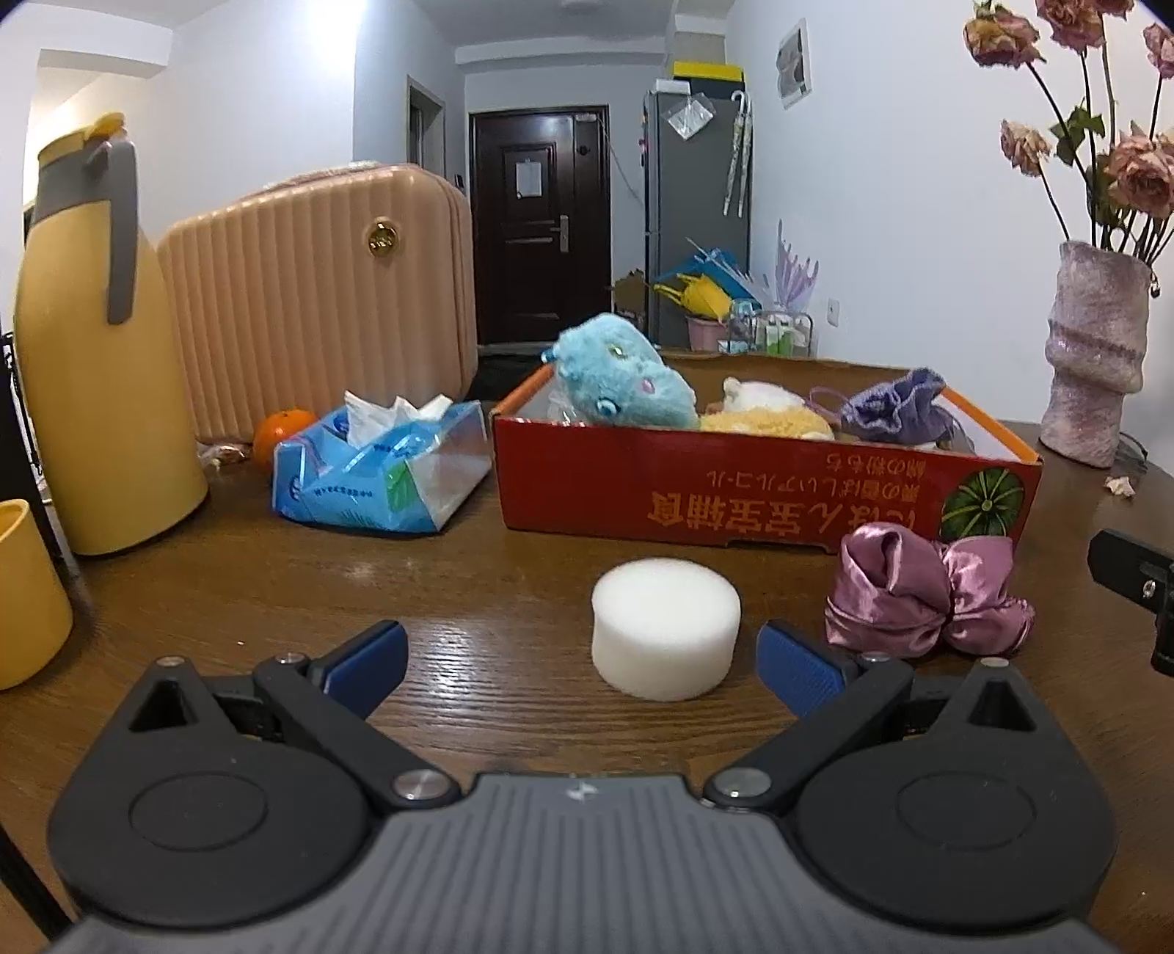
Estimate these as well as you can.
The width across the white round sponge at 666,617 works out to 5.6 cm.
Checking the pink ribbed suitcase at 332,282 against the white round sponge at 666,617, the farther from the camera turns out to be the pink ribbed suitcase.
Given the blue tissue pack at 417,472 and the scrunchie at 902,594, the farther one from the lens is the blue tissue pack.
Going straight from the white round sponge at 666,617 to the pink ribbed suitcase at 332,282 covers 37.4 cm.
